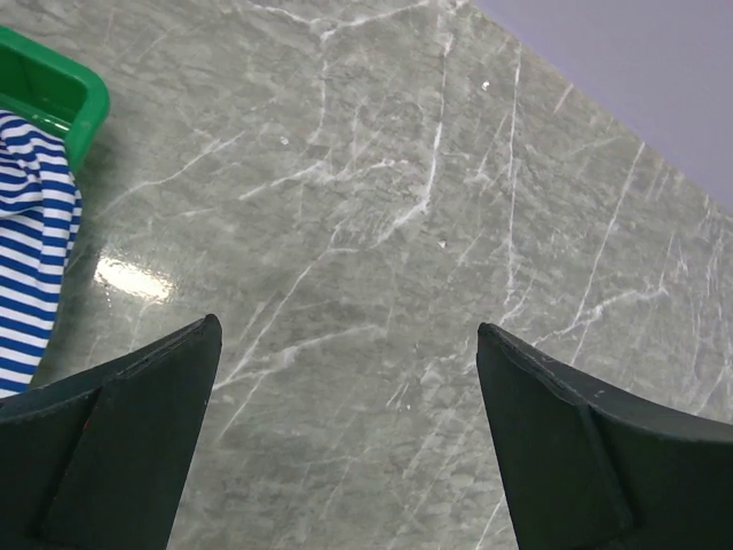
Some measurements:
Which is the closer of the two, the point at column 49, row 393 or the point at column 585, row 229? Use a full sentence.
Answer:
For the point at column 49, row 393 versus the point at column 585, row 229, closer to the camera is the point at column 49, row 393.
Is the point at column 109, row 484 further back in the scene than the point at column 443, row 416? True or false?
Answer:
false
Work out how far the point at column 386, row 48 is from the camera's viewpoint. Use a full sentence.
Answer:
The camera is separated from the point at column 386, row 48 by 44 cm.
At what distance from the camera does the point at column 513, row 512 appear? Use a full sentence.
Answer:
The point at column 513, row 512 has a depth from the camera of 11 cm.
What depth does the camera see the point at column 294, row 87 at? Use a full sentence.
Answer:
The point at column 294, row 87 sits 39 cm from the camera.
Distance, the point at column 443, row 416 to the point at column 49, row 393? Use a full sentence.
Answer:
The vector from the point at column 443, row 416 to the point at column 49, row 393 has a length of 37 cm.
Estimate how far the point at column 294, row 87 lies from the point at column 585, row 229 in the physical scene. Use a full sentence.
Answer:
The straight-line distance between the point at column 585, row 229 and the point at column 294, row 87 is 38 cm.
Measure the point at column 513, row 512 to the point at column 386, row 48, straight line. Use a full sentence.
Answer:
The segment joining the point at column 513, row 512 and the point at column 386, row 48 has a length of 44 cm.
